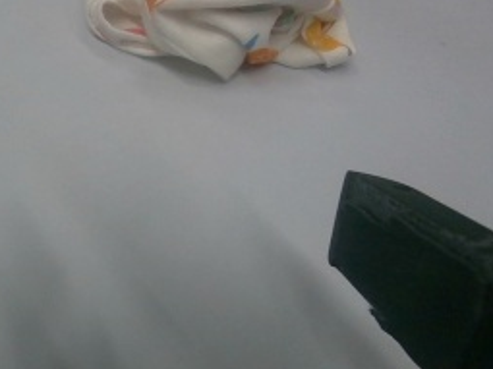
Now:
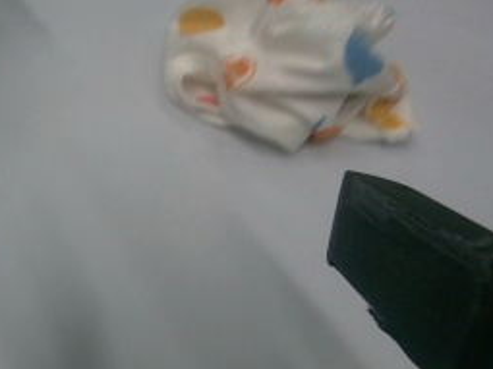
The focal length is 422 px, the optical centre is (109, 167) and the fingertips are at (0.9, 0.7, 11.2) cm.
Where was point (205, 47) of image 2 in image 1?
out of view
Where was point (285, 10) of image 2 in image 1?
out of view
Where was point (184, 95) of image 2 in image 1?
[108, 26]
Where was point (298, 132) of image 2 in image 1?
[231, 56]
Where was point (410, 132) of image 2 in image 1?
[348, 54]
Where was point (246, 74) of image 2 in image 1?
out of view
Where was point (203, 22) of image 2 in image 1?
out of view
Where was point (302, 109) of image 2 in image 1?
[233, 26]
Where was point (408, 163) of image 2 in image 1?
[349, 89]
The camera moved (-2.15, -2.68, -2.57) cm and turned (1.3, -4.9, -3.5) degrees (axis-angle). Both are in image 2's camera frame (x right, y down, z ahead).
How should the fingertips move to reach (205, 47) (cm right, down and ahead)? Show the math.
Match in image 1: out of view, so can't triangulate
Depth ≈ 24.4 cm
Right of the camera = (x - centre x) * depth / focal length = (205 - 109) * 24.4 / 422 = 5.6 cm
Down from the camera = (y - centre y) * depth / focal length = (47 - 167) * 24.4 / 422 = -6.9 cm
Offset = (right, down, depth) - fingertips = (5.6, -6.9, 24.4) - (0.9, 0.7, 11.2) = (4.7, -7.6, 13.2) cm
Would closing now pinch that exact spot? no
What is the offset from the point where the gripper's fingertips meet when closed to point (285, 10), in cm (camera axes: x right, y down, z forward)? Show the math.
Match in image 1: out of view, so can't triangulate
Depth ≈ 21.9 cm
Right of the camera = (x - centre x) * depth / focal length = (285 - 109) * 21.9 / 422 = 9.1 cm
Down from the camera = (y - centre y) * depth / focal length = (10 - 167) * 21.9 / 422 = -8.1 cm
Offset = (right, down, depth) - fingertips = (9.1, -8.1, 21.9) - (0.9, 0.7, 11.2) = (8.2, -8.8, 10.7) cm
Would closing now pinch that exact spot? no
